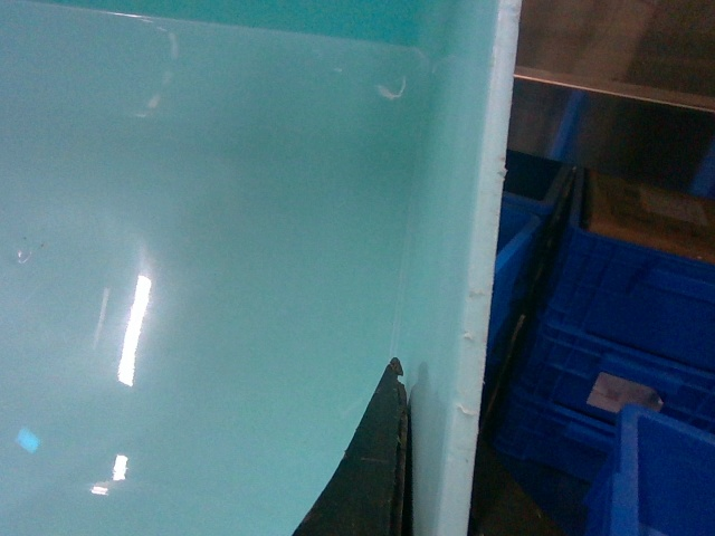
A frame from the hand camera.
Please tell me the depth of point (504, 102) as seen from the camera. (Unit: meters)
Around 0.067 m.
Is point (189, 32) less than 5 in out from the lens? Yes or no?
no
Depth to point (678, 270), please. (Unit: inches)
Approximately 23.8 in.
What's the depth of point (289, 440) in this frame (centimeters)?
Approximately 16.0 cm.
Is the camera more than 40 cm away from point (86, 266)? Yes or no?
no
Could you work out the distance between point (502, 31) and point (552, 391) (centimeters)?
Around 75.7 cm.
